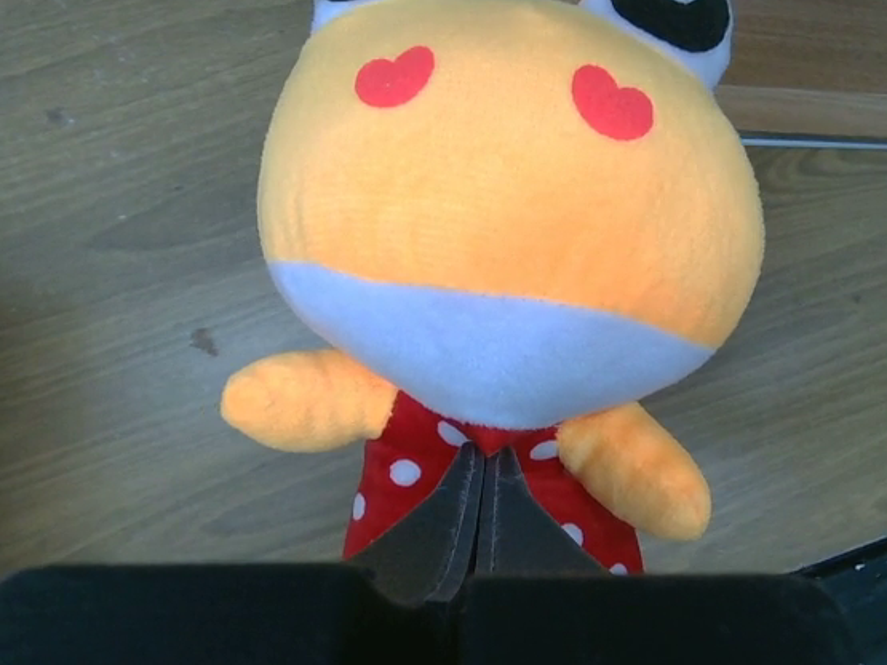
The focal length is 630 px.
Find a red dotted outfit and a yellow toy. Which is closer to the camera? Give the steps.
Red dotted outfit: at (406, 464), depth ≈ 14.5 cm
Yellow toy: at (513, 224), depth ≈ 10.9 cm
Depths: 10.9 < 14.5
Answer: yellow toy
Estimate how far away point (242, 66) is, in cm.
27.6
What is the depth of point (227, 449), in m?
0.279
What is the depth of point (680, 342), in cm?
12.4
